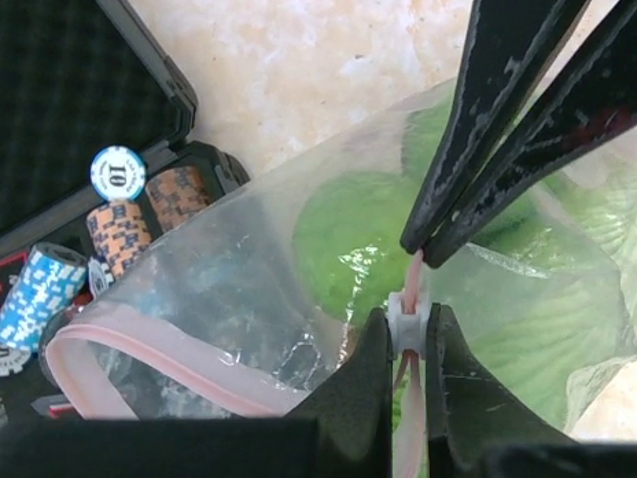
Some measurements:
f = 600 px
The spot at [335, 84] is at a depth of 0.463 metres.
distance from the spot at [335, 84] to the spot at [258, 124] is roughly 0.069 metres
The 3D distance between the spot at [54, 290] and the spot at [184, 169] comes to 0.123 metres.
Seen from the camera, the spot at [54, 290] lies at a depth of 0.440 metres.
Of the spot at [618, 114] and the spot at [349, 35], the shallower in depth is the spot at [618, 114].
